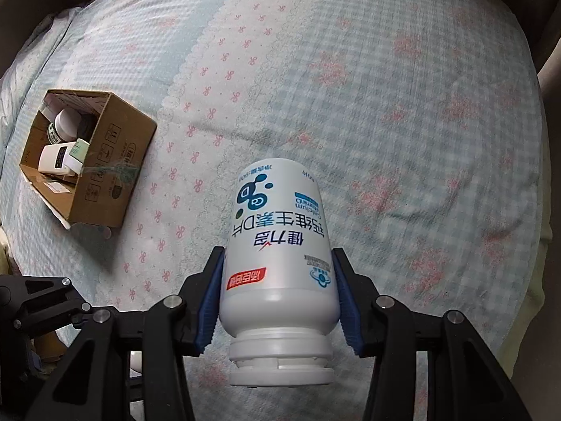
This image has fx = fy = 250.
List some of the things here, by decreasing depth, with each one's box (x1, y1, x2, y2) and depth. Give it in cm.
- brown cardboard box: [20, 90, 156, 227], 27.3 cm
- white lidded jar: [219, 158, 340, 386], 7.8 cm

